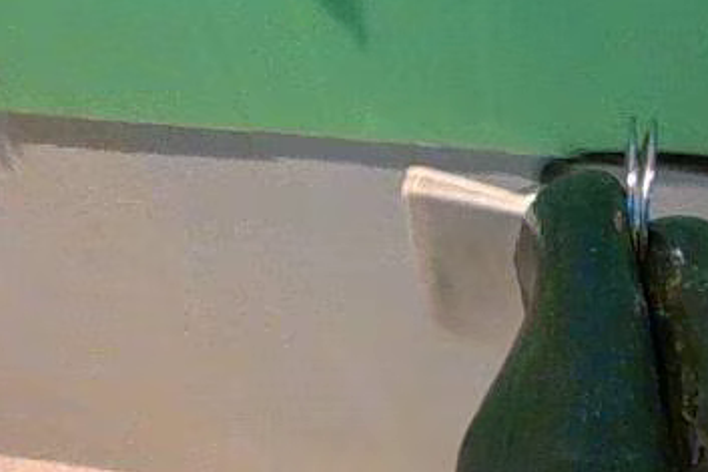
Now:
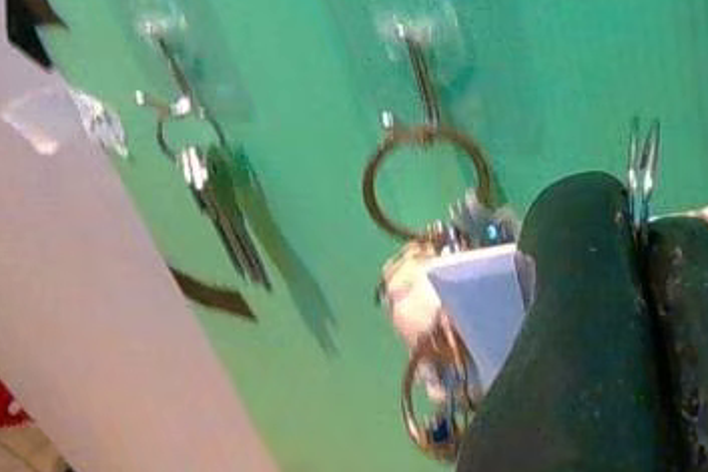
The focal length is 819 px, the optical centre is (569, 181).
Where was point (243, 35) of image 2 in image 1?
out of view
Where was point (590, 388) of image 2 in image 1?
on the gripper
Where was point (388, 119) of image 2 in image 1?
out of view
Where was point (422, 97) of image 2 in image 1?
out of view
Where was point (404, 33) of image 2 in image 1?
out of view
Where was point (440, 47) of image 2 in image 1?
out of view
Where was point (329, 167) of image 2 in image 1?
out of view
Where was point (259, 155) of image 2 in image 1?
out of view
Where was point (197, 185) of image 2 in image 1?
out of view
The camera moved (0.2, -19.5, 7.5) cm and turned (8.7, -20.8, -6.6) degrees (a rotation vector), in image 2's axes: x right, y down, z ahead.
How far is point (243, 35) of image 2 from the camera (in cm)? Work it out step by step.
Match in image 1: out of view, so can't triangulate
Estimated depth ≈ 21.4 cm
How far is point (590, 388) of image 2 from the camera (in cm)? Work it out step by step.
Match in image 1: it moves with the camera, so can't triangulate
Estimated depth ≈ 6.3 cm
